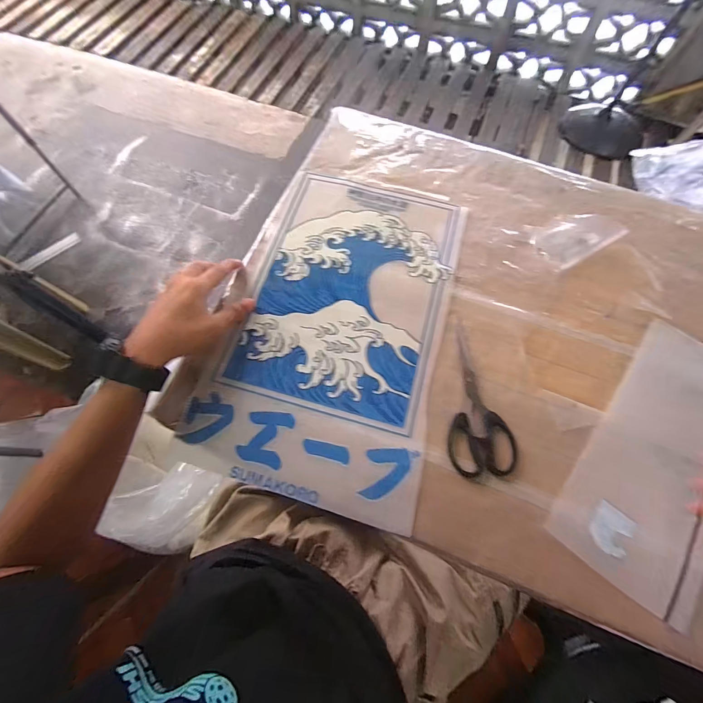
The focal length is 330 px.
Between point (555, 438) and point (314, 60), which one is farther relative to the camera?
point (314, 60)

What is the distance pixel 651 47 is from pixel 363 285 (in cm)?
222.8

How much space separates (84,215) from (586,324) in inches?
74.98

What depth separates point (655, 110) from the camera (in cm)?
164.9

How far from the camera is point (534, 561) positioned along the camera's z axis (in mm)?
309

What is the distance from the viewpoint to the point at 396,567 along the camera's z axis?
1.756ft

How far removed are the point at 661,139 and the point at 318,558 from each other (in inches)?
94.44

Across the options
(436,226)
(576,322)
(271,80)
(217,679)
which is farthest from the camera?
(271,80)

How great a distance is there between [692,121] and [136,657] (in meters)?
2.49

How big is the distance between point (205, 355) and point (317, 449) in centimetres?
16.6

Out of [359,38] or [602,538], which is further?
[359,38]

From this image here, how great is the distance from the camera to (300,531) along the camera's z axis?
1.703 ft

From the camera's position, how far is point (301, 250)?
43.6 cm

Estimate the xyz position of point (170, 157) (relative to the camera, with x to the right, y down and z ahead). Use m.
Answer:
(-0.859, -0.919, 1.561)

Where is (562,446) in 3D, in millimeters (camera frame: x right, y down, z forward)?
(223, 101, 347)

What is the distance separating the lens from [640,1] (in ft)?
4.96

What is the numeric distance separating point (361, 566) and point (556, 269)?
0.53 metres

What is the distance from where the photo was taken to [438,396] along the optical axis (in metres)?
0.37

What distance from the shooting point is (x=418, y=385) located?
372 millimetres

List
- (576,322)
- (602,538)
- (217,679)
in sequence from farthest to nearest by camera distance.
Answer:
(576,322) > (602,538) > (217,679)

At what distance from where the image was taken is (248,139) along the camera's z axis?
1619 millimetres

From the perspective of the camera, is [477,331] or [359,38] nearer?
[477,331]

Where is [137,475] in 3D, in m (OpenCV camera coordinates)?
(-0.490, 0.283, 0.753)
